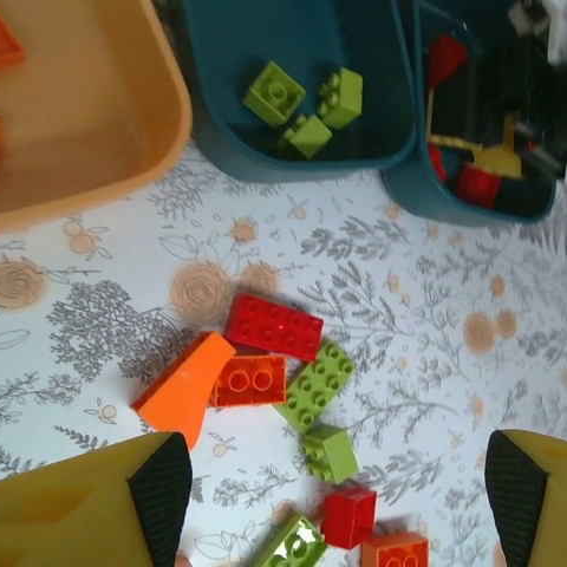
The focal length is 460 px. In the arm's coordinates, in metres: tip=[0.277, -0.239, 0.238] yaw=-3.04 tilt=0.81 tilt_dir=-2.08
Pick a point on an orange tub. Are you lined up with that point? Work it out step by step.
Orange tub: at (64, 131)
Spot straight below the gripper: (158, 403)
Offset right in the picture: about -0.059 m
Offset up in the picture: about 0.161 m
Picture right, in the arm's axes = (cos(yaw), sin(yaw)) = (cos(-3.04), sin(-3.04)) = (-0.995, -0.101)
Picture up, in the arm's axes = (-sin(yaw), cos(yaw)) = (0.101, -0.995)
Move = offset right * picture right + offset up * picture up = -0.059 * (-0.995, -0.101) + 0.161 * (0.101, -0.995) = (0.075, -0.154) m
New position = tip + move = (0.277, -0.239) + (0.075, -0.154) = (0.352, -0.393) m
Length of the move = sqrt(0.075^2 + (-0.154)^2) = 0.171 m
Lined up (within 0.02 m)? 0.171 >= 0.02, so no
